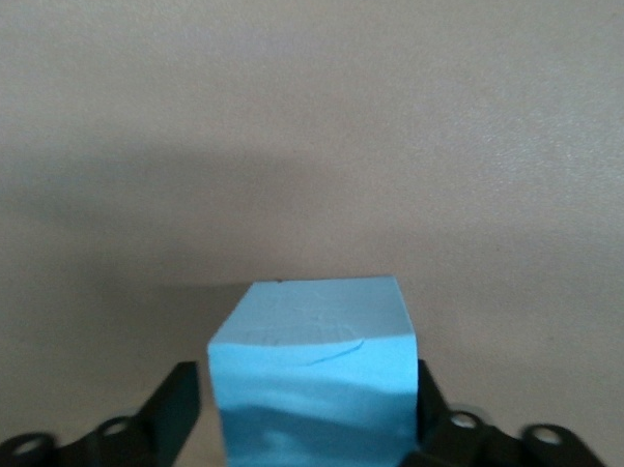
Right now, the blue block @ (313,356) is 52 millimetres from the gripper tips.
